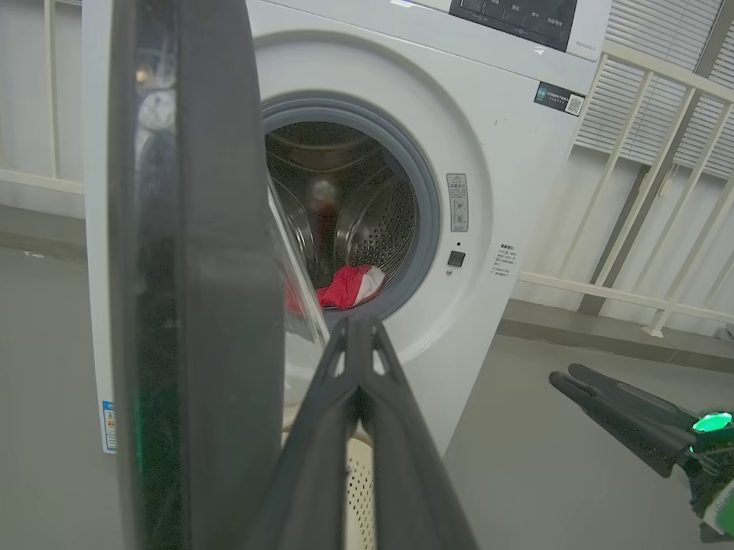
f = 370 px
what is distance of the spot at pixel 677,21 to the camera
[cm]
130.6 cm
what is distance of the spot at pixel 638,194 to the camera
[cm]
160.3 cm
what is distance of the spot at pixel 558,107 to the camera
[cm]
47.9 cm
